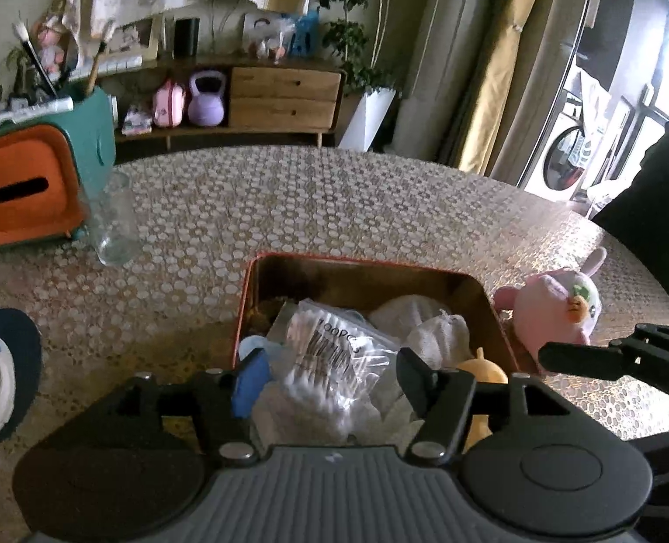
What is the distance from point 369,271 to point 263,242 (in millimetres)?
135

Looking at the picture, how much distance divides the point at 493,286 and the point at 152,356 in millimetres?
356

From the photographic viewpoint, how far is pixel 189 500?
0.041 m

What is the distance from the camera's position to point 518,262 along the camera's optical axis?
0.402 metres

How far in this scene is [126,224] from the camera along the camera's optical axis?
0.261 m

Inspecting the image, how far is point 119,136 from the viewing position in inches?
46.75

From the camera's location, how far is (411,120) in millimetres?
1602

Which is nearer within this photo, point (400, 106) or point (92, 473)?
point (92, 473)

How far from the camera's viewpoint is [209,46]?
1308 mm

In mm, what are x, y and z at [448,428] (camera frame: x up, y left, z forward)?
(-35, -26, 64)

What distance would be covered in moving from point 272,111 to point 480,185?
113.2 centimetres

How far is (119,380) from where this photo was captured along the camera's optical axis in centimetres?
19.4

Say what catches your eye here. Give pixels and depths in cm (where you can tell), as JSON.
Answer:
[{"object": "empty glass", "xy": [116, 221]}, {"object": "red-rimmed tin box", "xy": [424, 272], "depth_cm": 24.9}]

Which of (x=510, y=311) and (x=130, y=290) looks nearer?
(x=130, y=290)

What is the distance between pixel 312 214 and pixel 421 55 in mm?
1502

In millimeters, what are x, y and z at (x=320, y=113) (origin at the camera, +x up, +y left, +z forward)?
(759, 68, 1440)

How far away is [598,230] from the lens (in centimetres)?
59.0

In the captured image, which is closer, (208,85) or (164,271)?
(164,271)
